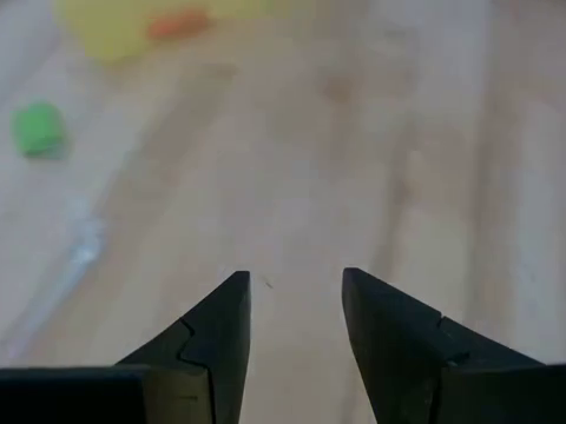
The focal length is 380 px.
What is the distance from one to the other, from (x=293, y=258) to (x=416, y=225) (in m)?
0.08

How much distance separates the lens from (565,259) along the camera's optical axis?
21.7 centimetres

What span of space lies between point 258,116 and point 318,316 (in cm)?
16.1

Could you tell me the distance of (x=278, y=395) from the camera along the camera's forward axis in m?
0.19

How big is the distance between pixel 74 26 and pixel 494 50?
38.7 centimetres

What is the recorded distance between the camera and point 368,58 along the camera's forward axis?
0.32 m

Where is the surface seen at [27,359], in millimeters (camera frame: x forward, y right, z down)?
(204, -144, 84)

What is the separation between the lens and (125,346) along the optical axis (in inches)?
8.06

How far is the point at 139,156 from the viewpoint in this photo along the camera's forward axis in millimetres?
280

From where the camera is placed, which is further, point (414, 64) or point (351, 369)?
point (414, 64)

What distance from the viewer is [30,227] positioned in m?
0.25

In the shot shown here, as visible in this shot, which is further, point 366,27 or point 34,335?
point 366,27

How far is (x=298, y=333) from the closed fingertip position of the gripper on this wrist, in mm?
104

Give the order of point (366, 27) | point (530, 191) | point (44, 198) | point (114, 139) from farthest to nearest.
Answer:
point (366, 27) > point (114, 139) > point (44, 198) > point (530, 191)

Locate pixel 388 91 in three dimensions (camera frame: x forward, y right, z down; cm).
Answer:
(29.9, 8.0, -9.3)

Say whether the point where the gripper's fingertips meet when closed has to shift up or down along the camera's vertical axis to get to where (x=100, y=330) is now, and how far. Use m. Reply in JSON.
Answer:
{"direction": "down", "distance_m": 0.047}

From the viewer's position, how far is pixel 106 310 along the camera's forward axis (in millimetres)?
217

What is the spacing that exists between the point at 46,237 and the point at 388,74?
0.28 meters

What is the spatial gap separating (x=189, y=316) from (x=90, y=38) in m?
0.40

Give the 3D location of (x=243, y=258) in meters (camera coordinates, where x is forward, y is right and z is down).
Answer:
(0.229, -0.024, 0.028)

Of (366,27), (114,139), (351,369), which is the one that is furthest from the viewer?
(366,27)

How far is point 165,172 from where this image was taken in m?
0.27

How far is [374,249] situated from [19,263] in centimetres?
22.6

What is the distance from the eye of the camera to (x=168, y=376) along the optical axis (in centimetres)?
4.0

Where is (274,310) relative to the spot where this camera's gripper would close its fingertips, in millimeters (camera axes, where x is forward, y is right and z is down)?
(101, -8, 34)

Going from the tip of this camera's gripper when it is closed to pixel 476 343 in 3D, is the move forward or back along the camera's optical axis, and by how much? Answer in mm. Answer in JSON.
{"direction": "back", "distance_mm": 44}

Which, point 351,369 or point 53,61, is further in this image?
point 53,61
